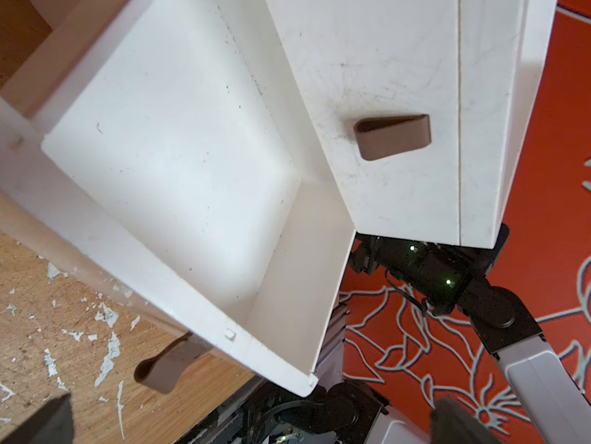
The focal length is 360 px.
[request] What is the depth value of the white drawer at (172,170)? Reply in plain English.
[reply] The distance between the lens and the white drawer at (172,170) is 206 mm.
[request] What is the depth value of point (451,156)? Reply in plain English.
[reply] The distance between the lens and point (451,156) is 206 mm.
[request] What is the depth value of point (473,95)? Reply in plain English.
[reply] The distance between the lens and point (473,95) is 168 mm.
